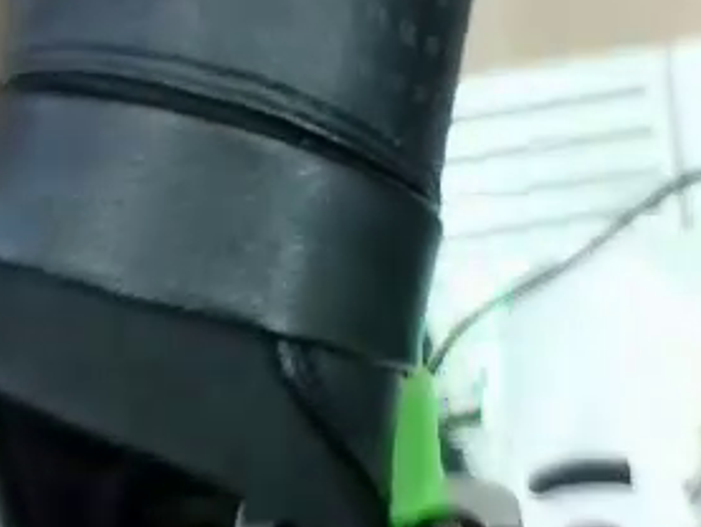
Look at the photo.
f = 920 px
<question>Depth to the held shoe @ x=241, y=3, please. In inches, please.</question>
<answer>3.5 inches</answer>
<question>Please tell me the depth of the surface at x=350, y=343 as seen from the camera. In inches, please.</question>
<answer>3.7 inches</answer>
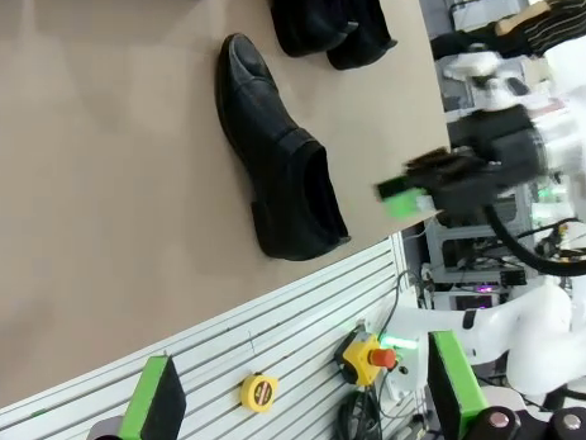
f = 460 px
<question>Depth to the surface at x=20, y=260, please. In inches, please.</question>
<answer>13.1 inches</answer>
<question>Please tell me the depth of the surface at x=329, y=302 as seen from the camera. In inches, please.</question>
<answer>34.0 inches</answer>
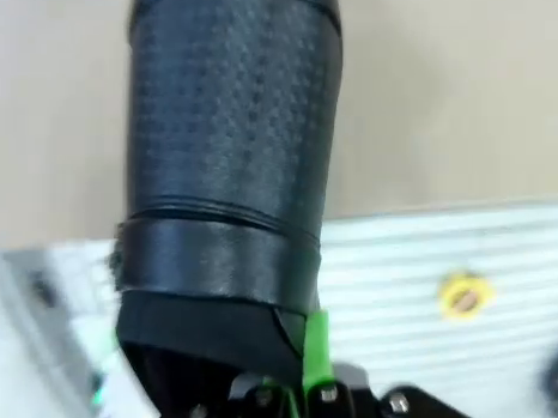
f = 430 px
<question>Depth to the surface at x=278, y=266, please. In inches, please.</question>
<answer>4.6 inches</answer>
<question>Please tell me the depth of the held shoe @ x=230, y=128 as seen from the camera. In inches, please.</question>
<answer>4.7 inches</answer>
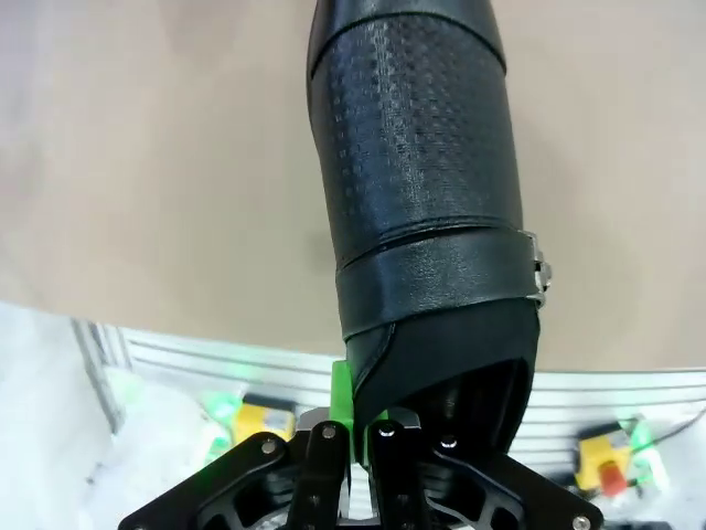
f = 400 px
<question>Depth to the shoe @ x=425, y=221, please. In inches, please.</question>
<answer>4.1 inches</answer>
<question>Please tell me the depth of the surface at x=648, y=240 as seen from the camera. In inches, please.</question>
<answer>9.5 inches</answer>
